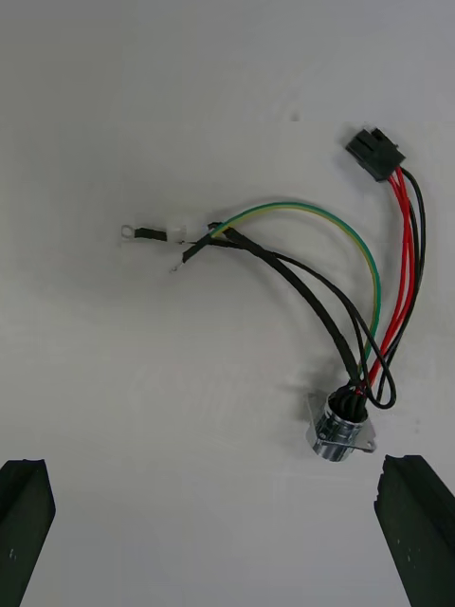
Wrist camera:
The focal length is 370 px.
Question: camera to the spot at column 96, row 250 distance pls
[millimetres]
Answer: 214 millimetres

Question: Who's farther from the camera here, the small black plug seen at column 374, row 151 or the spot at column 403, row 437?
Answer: the spot at column 403, row 437

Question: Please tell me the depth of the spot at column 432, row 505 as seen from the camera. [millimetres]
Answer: 83 millimetres

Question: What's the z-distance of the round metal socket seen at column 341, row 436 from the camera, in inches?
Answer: 7.9 inches

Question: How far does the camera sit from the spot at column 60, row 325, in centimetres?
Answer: 22.4 centimetres

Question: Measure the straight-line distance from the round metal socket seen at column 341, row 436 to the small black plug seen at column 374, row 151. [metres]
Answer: 0.151 metres

